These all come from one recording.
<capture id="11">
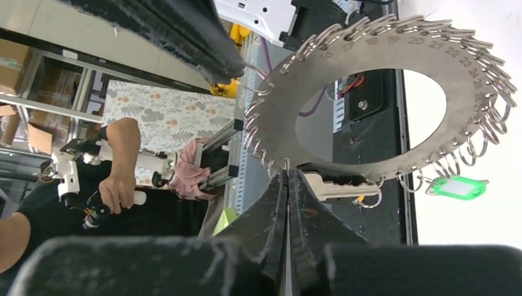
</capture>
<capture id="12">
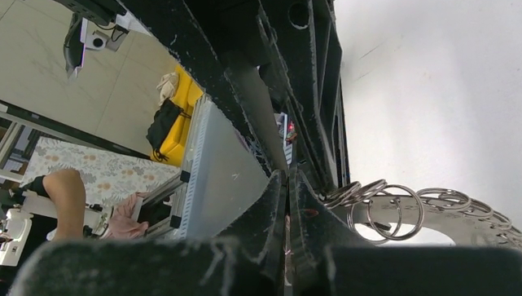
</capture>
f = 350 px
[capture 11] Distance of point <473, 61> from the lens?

0.159 m

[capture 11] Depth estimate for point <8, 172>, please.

4.034 m

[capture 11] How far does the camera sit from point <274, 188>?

0.118 m

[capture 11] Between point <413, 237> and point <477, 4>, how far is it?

0.276 m

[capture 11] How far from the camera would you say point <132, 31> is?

0.141 m

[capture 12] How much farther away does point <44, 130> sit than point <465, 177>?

2.117 m

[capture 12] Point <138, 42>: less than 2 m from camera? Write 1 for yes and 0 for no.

0

